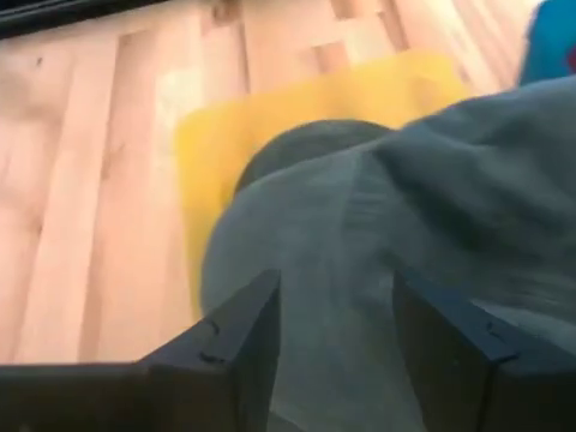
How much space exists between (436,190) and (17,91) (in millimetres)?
451

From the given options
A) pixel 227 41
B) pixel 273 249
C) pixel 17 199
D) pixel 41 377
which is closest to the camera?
pixel 41 377

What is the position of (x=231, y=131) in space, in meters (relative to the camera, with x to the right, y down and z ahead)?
(-0.049, -0.073, 0.338)

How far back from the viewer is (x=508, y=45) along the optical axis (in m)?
0.332

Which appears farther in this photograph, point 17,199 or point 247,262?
point 17,199

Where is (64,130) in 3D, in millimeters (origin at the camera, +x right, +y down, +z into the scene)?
(-211, -81, 375)

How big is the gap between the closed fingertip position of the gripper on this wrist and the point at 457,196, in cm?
5.8

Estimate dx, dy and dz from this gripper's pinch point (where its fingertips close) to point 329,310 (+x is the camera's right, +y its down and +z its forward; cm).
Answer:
(0.1, 1.7, 4.0)

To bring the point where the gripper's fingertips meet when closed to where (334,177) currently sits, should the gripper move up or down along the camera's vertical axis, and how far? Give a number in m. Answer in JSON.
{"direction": "up", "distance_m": 0.035}

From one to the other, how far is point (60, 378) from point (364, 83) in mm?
341

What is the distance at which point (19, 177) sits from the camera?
1.165ft

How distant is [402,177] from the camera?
0.146 meters

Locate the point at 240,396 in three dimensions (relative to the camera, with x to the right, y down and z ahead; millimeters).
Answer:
(-8, 29, 63)

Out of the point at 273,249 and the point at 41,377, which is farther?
the point at 273,249

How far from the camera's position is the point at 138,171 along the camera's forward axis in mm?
334

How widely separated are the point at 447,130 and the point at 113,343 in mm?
244

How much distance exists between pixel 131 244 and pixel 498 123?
26.0cm

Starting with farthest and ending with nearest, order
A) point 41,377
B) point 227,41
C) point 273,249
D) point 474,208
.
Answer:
1. point 227,41
2. point 273,249
3. point 474,208
4. point 41,377

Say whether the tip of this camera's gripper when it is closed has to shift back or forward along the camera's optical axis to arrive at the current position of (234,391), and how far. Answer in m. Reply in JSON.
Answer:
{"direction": "back", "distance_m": 0.050}

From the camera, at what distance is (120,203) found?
0.321m

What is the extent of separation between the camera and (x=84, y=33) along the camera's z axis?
0.446m

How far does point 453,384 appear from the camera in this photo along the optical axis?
72 millimetres

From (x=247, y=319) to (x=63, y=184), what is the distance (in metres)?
0.331

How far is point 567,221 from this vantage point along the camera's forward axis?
12.5cm

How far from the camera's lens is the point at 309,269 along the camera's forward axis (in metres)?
0.154

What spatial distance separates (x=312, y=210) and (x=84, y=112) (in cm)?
31.8

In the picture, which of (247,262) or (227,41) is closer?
(247,262)
